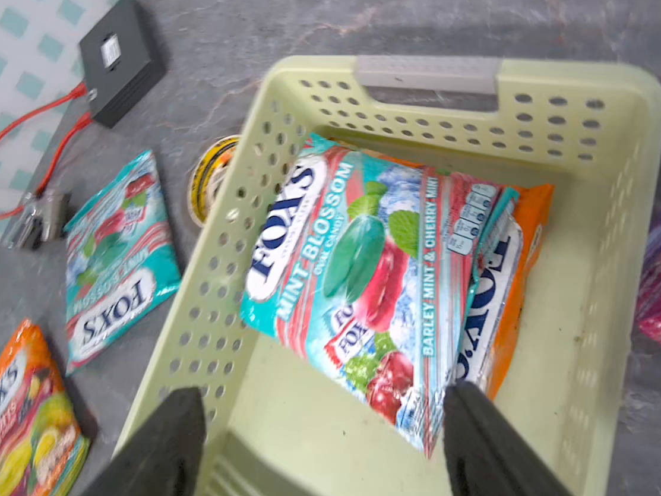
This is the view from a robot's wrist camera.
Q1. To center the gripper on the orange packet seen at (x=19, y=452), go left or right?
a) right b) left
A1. b) left

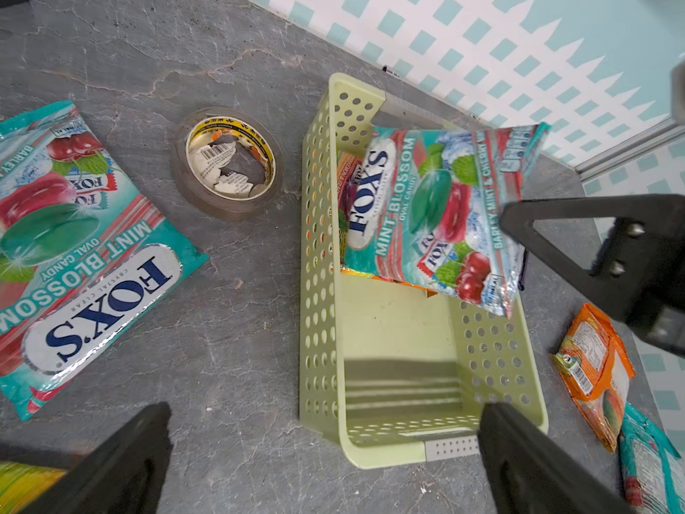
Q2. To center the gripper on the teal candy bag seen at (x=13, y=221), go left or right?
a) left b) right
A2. a) left

